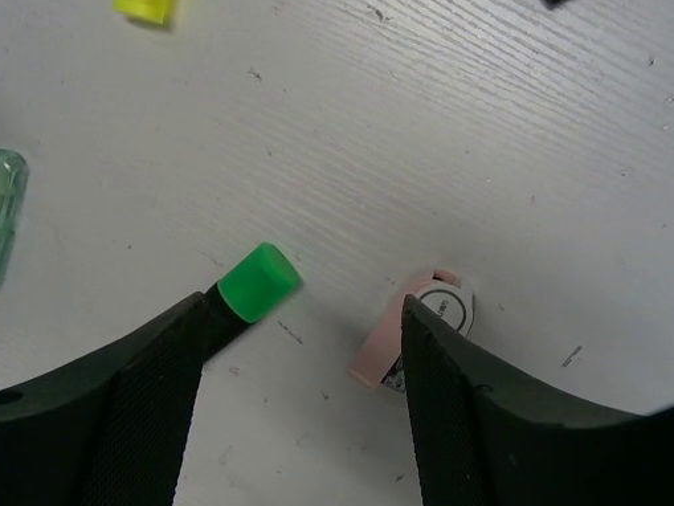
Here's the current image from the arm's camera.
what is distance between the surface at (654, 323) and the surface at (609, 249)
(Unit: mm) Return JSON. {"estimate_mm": 37}
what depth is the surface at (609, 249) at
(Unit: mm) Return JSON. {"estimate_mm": 219}
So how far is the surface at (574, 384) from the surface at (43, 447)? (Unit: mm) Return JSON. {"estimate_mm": 226}
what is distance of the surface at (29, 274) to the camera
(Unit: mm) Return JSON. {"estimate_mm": 297}
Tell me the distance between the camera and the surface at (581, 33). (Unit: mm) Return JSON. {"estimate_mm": 206}
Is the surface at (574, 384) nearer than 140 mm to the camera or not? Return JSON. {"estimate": false}
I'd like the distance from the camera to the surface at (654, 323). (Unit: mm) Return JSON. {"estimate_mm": 221}
